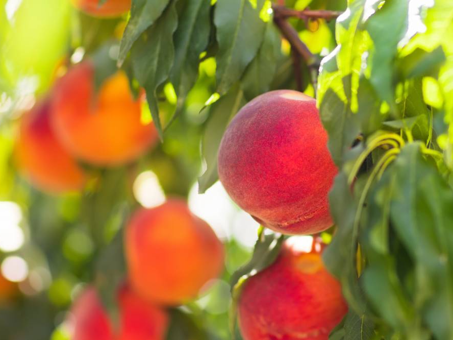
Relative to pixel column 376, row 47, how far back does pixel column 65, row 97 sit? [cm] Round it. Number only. 36
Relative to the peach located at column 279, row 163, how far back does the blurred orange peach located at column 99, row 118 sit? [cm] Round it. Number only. 26
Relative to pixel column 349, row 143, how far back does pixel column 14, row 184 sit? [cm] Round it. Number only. 56
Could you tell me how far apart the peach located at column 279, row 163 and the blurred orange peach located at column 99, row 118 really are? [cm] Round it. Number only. 29
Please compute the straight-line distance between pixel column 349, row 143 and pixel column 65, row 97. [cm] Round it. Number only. 38
